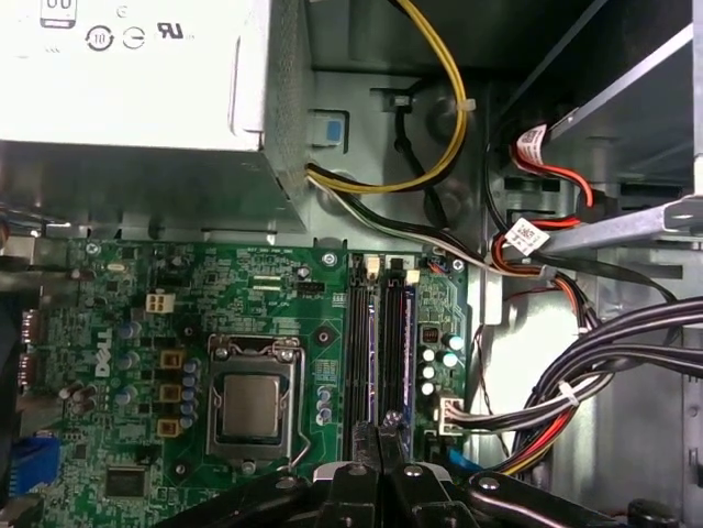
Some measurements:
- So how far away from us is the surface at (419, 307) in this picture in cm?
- Roughly 24.3 centimeters
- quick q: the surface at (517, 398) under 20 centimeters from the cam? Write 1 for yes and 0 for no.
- 0
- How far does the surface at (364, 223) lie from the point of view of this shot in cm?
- Roughly 25.6 centimeters
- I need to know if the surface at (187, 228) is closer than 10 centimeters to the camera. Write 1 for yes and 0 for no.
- 0
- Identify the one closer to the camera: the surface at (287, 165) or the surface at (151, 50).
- The surface at (151, 50)
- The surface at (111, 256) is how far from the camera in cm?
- Roughly 24.3 centimeters
